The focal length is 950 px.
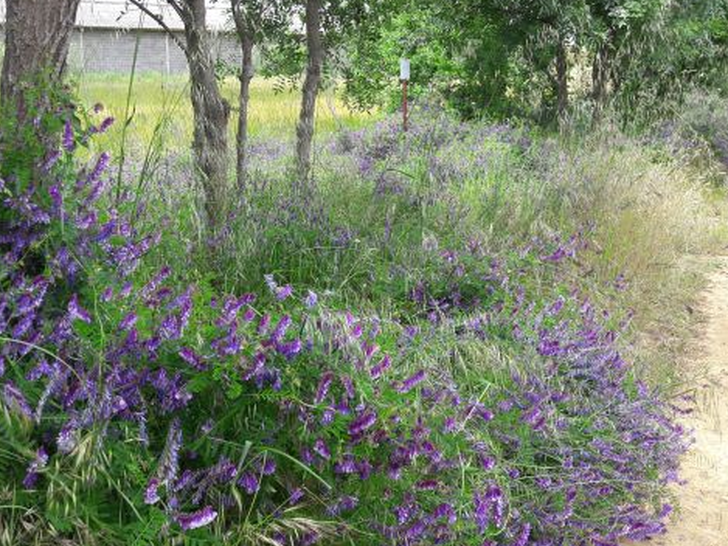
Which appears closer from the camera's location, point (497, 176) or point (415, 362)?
point (415, 362)

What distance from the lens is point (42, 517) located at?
200 cm

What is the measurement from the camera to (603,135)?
8.69m

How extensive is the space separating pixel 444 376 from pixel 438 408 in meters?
0.32

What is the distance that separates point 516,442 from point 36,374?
5.22 ft

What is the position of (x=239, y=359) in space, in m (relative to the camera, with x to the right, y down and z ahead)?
(-0.31, 0.21, 2.36)

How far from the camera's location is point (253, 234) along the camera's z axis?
14.2 feet

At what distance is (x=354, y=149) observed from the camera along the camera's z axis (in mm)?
9099

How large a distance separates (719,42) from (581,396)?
15.2 m

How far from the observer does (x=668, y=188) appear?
8.19 meters

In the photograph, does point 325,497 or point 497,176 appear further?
point 497,176

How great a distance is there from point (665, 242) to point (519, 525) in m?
4.94

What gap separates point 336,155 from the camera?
8.43 metres

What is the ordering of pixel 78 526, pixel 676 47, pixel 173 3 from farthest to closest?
1. pixel 676 47
2. pixel 173 3
3. pixel 78 526

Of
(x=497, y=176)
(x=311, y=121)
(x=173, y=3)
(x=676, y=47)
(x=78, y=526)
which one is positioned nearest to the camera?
(x=78, y=526)

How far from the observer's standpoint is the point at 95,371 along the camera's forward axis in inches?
90.1

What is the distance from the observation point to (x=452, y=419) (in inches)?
108

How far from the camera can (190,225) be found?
4.46 m

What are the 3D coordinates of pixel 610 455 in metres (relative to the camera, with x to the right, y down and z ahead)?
(0.85, 0.63, 3.25)

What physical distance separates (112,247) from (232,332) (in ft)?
1.64

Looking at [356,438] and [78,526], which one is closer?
[78,526]

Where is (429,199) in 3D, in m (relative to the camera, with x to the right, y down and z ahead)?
(0.39, -0.45, 5.76)

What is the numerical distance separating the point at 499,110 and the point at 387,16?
547cm
